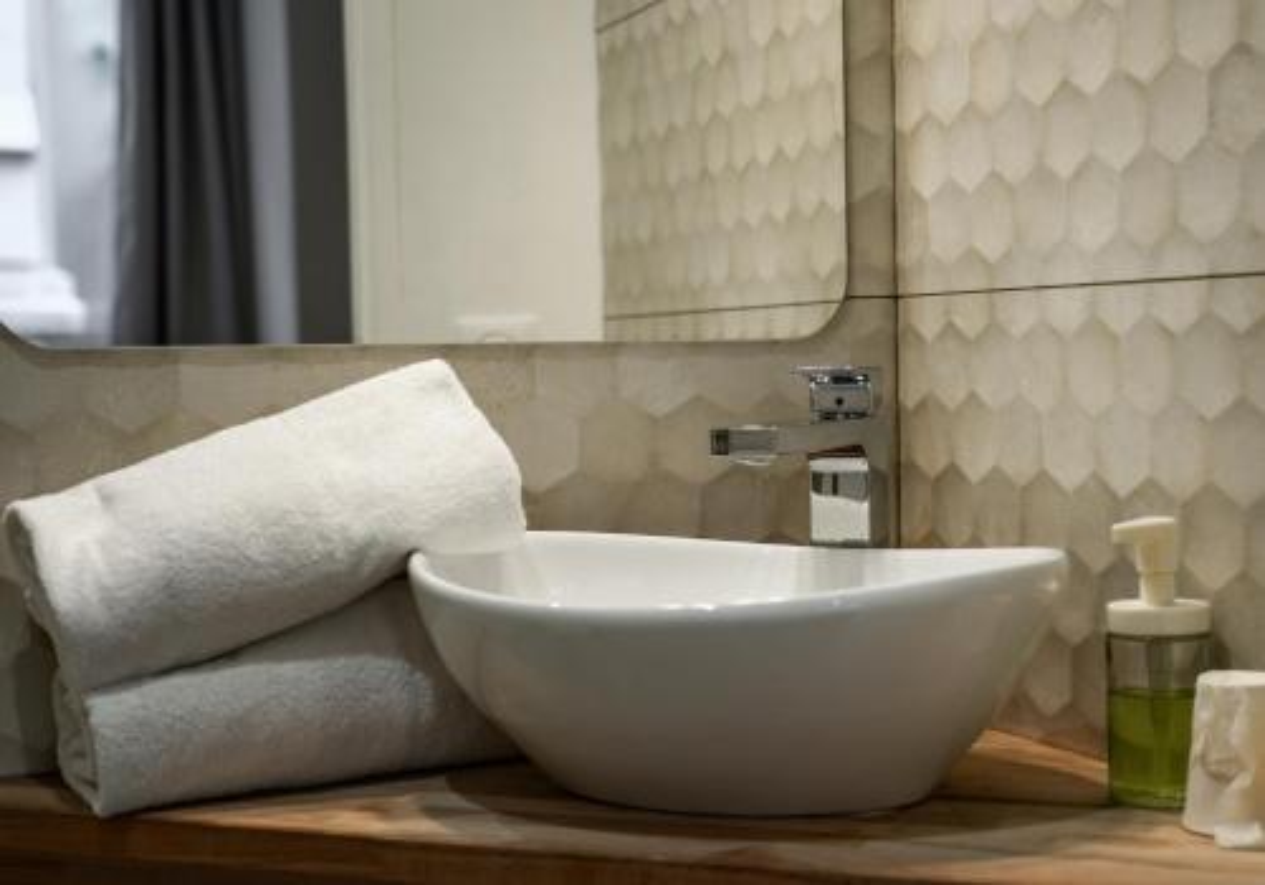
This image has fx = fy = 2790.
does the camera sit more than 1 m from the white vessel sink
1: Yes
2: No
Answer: 1
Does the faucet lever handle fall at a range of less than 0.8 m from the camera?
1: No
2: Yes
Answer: 1
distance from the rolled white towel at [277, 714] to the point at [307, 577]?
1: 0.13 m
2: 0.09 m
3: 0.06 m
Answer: 2
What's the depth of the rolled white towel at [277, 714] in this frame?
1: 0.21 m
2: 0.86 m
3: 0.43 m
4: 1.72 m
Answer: 4
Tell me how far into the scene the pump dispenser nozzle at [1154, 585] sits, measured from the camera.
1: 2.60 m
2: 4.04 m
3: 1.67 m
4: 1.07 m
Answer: 3
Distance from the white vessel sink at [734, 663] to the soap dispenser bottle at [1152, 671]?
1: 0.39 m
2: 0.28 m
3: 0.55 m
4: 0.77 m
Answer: 2
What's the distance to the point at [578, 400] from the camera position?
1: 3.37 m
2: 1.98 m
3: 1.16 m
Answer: 2
